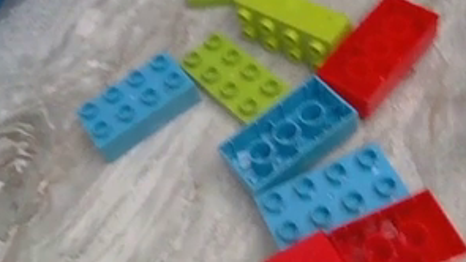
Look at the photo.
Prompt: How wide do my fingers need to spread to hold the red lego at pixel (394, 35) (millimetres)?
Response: Around 35 mm across.

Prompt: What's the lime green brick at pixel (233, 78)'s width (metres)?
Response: Looks like 0.031 m.

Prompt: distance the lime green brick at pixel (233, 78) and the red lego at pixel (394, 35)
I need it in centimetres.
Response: Somewhere around 8.8 cm.

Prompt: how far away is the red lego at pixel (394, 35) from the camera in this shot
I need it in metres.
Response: Roughly 0.319 m from the viewpoint.

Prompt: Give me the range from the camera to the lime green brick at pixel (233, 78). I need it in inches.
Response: Roughly 13.7 in.

